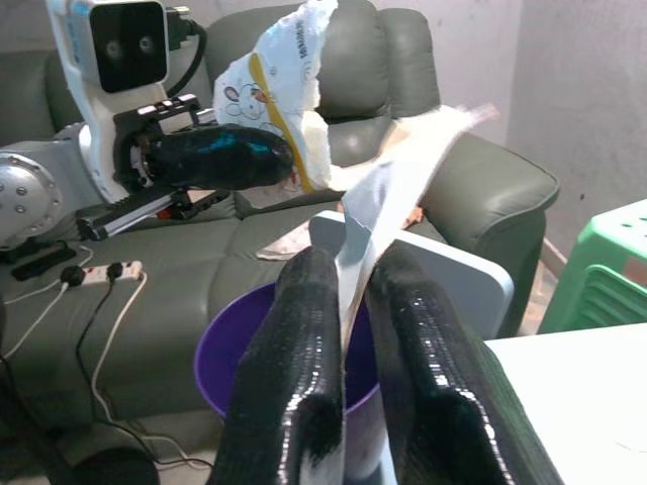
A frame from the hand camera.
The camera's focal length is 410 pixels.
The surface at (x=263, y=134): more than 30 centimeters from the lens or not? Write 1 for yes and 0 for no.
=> 0
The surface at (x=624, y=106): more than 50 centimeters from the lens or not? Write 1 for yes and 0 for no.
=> 1
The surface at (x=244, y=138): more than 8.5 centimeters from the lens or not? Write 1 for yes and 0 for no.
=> 1
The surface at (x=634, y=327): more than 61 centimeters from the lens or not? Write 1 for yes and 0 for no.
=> 0
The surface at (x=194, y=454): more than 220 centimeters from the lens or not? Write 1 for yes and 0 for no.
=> 0
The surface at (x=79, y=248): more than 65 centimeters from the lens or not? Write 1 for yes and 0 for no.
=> 1
